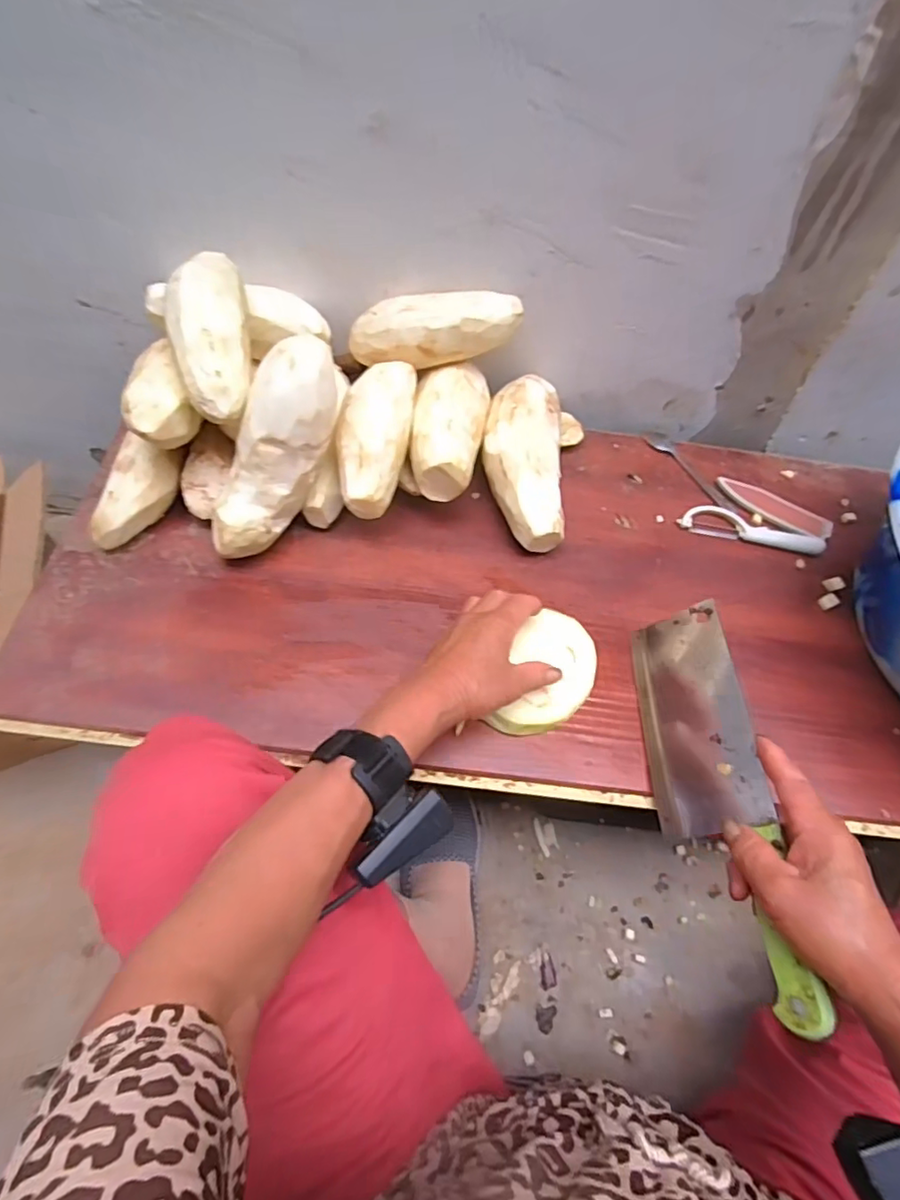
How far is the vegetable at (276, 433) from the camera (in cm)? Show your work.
Endpoints: (313, 335), (249, 557)
Physical size ≈ 19.3 cm
Size in the image = √((313 − 249)² + (557 − 335)²) = 231 px
Focal length ≈ 570 px
Distance from the camera = focal length × physical size ÷ size in the image = 570 × 19.3 ÷ 231 = 47.6 cm
